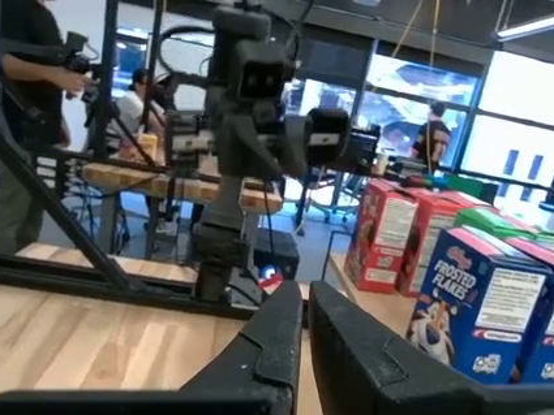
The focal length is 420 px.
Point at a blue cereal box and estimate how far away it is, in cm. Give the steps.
Position in the image: (485, 279)
Endpoints: (423, 284), (527, 323)
Span in pixels = sqrt((527 - 423)**2 + (323 - 284)**2) = 111 px
Actual span ~ 7.6 cm
Depth = focal length * actual span / span in pixels = 420 * 7.6 / 111 = 28.8 cm
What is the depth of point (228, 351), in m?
0.069
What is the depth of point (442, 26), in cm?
428.7
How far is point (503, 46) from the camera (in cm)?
432.5
